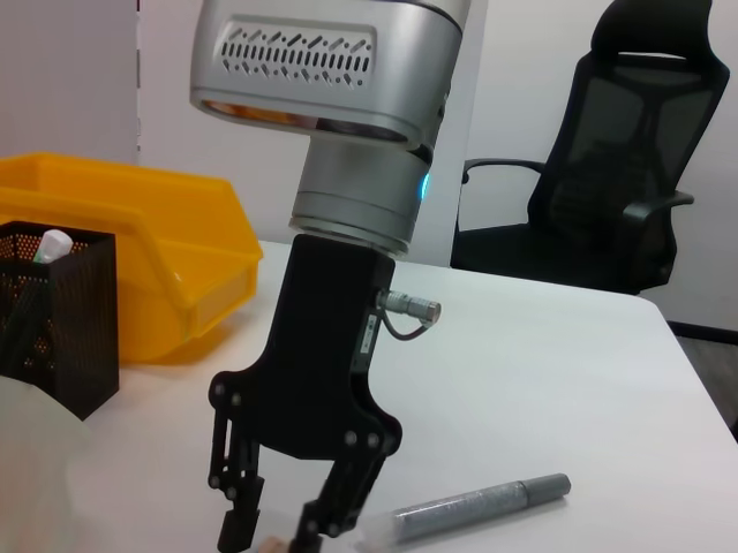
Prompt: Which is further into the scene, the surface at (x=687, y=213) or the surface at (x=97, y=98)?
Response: the surface at (x=687, y=213)

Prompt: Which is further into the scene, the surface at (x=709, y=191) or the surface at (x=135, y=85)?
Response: the surface at (x=709, y=191)

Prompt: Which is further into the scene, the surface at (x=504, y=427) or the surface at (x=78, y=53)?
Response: the surface at (x=78, y=53)

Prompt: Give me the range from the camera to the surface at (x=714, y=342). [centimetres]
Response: approximately 279.4 cm

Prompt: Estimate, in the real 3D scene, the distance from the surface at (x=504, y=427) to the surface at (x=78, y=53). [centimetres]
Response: approximately 56.6 cm

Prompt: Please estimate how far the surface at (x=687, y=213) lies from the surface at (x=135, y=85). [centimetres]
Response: approximately 230.0 cm

